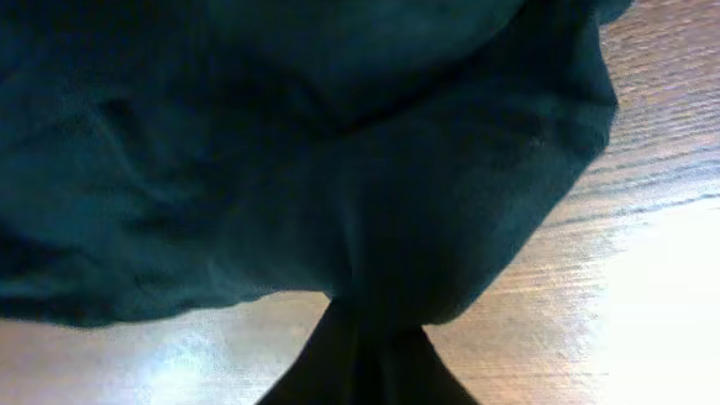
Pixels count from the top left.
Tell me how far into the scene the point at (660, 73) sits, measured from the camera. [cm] 14.5 cm
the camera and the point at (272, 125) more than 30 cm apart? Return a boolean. False
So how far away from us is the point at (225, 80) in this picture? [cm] 19.0 cm
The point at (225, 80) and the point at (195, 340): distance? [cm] 15.5 cm
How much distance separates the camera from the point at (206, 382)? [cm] 24.9 cm
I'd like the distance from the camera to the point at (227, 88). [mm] 191 mm
